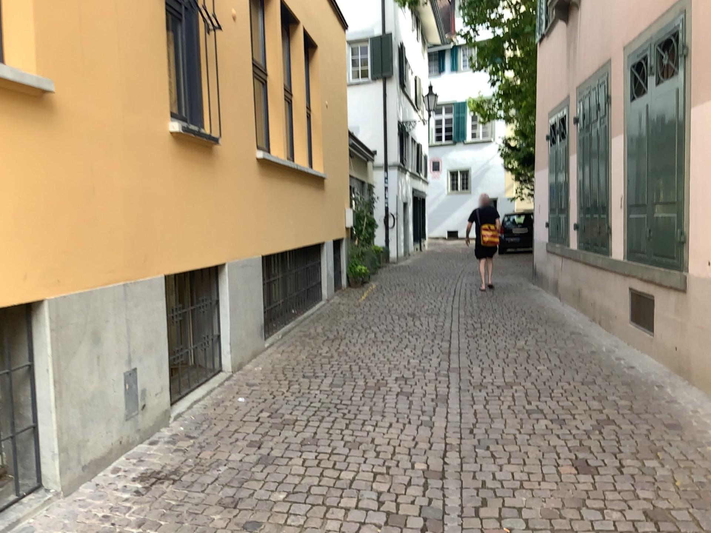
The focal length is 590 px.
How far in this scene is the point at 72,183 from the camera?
3143mm

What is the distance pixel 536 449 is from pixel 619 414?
2.99 feet

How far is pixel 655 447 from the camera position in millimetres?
3539

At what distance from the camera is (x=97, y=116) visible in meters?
3.36

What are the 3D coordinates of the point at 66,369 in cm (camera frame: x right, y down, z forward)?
(-149, 54, 312)

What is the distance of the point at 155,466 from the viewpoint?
134 inches

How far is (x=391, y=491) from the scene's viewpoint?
3133mm

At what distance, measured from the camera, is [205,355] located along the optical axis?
4.90m

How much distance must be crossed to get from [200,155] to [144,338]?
5.32 feet

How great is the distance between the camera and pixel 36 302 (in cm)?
293

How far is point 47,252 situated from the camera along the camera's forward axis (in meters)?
2.95

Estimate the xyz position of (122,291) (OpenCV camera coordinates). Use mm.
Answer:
(-1376, 150, 3590)

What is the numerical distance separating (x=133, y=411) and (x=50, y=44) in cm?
215

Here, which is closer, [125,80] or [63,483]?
[63,483]

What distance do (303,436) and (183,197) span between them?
1.96 m

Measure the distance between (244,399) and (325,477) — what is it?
155 centimetres

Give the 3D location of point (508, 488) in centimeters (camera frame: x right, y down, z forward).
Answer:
(84, 117, 314)

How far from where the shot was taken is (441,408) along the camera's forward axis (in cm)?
443

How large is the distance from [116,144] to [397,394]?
2.79 meters
